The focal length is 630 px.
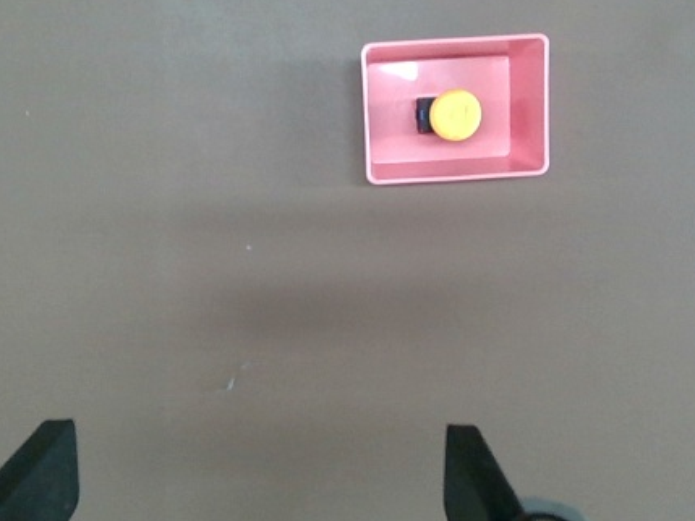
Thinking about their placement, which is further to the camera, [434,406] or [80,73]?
[434,406]

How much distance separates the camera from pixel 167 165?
547 mm

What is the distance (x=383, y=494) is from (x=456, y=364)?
0.150 meters

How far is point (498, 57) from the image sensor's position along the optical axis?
539 millimetres

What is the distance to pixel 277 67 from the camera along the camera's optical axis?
0.533 meters

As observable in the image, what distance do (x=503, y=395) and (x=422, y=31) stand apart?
1.140 feet

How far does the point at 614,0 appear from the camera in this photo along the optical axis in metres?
0.538

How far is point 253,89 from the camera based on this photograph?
1.759ft

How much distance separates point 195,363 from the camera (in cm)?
59.3

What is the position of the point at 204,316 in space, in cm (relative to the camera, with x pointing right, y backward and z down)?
(-13.3, -58.2, 5.1)

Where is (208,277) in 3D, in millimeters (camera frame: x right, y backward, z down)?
(-129, -574, 15)

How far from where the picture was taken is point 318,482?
63.0cm

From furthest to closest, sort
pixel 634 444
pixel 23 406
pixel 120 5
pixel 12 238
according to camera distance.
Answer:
pixel 634 444, pixel 23 406, pixel 12 238, pixel 120 5

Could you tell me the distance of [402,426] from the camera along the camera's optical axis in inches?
24.42

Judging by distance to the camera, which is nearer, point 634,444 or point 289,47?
point 289,47

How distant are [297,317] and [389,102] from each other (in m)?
0.213

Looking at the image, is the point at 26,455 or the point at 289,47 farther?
the point at 289,47

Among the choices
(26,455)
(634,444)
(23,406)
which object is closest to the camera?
(26,455)

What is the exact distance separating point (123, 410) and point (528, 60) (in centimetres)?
48.2

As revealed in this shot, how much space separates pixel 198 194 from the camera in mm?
555

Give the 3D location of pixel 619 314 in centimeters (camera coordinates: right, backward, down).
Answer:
(25.4, -60.6, 5.0)

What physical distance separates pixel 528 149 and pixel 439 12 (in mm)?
141

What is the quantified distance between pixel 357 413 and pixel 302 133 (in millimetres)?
271
